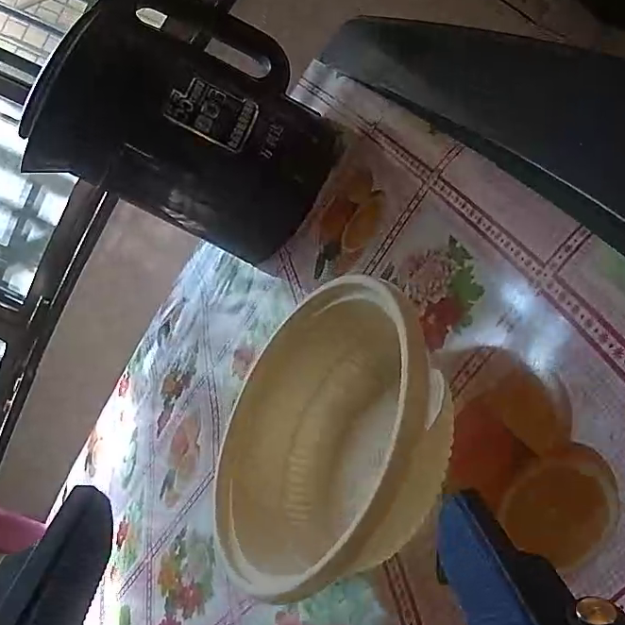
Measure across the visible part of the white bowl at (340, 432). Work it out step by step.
Physical size ≈ 12.2 cm
Edges: (280, 601), (396, 291)
Apparent size = √((396 - 280)² + (601 - 291)²) = 331 px
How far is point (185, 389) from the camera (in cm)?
54.6
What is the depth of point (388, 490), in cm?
17.7
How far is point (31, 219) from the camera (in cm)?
142.9
